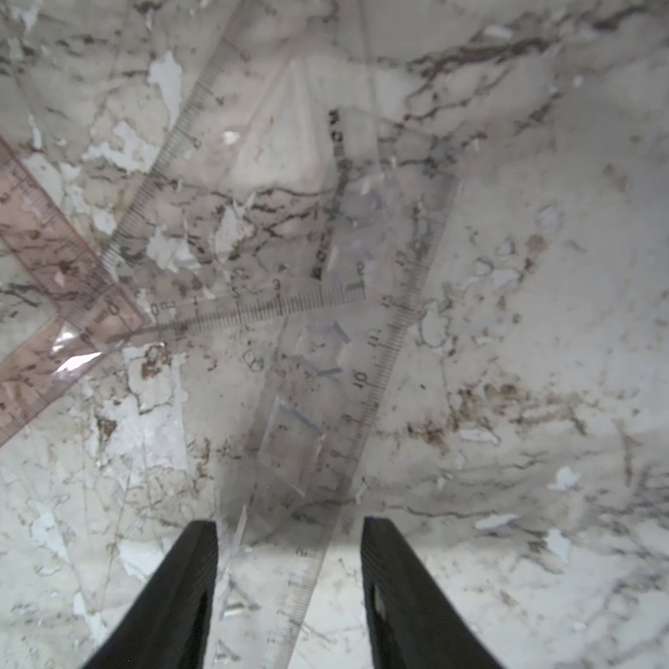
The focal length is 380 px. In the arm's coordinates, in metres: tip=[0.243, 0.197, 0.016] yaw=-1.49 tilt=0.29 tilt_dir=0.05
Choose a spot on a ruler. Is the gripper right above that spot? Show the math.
Ruler: pixel (286, 493)
Spot straight below the gripper: (281, 517)
Gap right in the picture ≈ 0.002 m
Gap up in the picture ≈ 0.007 m
Picture right, in the arm's axes = (cos(yaw), sin(yaw)) = (cos(-1.49), sin(-1.49)) = (0.081, -0.997)
Picture up, in the arm's axes = (-sin(yaw), cos(yaw)) = (0.997, 0.081)
Move = gap right × picture right + gap up × picture up = 0.002 × (0.081, -0.997) + 0.007 × (0.997, 0.081) = (0.007, -0.001) m
Goal = tip + move = (0.243, 0.197) + (0.007, -0.001) = (0.250, 0.196) m
Distance to move = √(0.007² + (-0.001)²) = 0.007 m
Lined up (within 0.02 m)? 0.007 < 0.02, so yes
